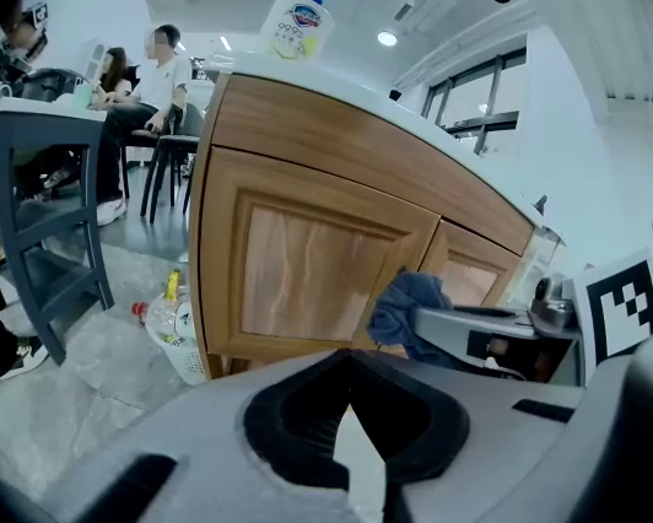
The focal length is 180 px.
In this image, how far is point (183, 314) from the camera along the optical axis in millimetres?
364

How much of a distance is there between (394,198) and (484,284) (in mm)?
277

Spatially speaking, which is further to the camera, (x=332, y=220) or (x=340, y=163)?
(x=332, y=220)

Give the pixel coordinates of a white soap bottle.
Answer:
[296,25]

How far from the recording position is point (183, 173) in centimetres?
164.0

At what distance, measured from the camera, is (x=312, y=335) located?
0.270m

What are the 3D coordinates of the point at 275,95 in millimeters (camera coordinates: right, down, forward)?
(-51, -153, 136)

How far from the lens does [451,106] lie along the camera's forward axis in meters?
3.094

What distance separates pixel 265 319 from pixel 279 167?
0.626 feet

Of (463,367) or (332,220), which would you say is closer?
(463,367)

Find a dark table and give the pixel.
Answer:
(28, 145)

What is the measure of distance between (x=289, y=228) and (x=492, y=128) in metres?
4.408

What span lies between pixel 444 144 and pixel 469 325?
0.200 m

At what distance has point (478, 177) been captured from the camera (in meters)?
0.190

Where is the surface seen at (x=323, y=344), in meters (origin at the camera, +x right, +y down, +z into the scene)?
(-0.006, 0.130, 0.278)

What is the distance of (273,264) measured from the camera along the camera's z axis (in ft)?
0.707

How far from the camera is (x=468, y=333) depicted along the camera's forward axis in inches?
4.08

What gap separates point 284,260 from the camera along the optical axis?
0.215 m

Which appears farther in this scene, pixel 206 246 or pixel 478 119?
pixel 478 119
